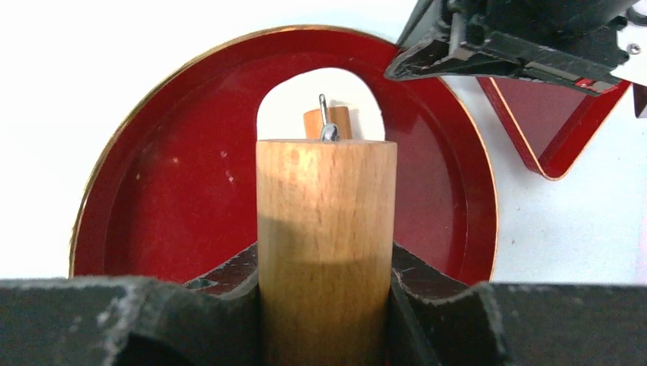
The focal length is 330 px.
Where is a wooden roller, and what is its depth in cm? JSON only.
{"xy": [324, 181], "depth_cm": 7.3}
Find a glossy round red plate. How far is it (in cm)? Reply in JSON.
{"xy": [167, 220], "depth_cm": 19.8}
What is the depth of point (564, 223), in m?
0.363
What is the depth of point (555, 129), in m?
0.337
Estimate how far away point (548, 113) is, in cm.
33.0
